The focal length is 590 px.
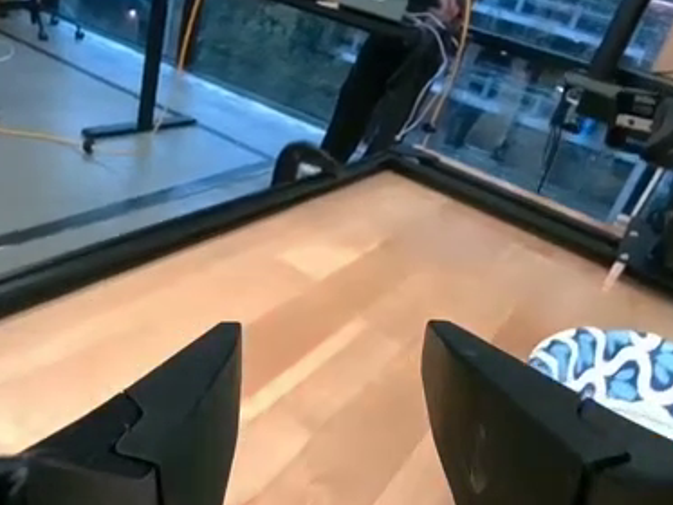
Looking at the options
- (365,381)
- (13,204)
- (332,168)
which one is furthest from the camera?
(13,204)

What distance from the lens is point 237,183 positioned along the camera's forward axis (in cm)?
290.9

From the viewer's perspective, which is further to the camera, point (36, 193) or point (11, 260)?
point (36, 193)

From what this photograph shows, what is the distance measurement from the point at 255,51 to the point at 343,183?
339.3cm

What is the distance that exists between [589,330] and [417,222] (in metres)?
0.346

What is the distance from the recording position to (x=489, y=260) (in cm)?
62.3

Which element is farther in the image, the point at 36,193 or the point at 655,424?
the point at 36,193

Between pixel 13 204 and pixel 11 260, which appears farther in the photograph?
pixel 13 204

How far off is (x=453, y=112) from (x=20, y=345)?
3373mm

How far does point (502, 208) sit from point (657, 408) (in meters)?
0.435

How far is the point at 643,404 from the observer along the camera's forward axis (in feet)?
1.103

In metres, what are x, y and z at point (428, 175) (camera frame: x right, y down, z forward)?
(0.118, -0.101, 0.779)

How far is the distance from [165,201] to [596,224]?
2.084 meters

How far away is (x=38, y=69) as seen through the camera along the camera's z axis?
3.564 meters

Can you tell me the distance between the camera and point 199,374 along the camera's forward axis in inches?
3.13

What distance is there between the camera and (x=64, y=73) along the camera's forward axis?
3.630 m

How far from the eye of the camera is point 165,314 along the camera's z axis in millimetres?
391

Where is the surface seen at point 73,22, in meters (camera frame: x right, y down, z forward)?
(-2.100, -1.835, 4.452)

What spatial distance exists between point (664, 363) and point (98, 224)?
2199mm

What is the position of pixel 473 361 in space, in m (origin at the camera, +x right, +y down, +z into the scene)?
(0.020, 0.016, 0.089)

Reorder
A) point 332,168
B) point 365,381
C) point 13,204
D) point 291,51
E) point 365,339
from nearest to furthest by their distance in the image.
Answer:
point 365,381 < point 365,339 < point 332,168 < point 13,204 < point 291,51

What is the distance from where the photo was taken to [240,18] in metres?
3.764

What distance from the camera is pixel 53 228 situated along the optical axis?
211.0 centimetres
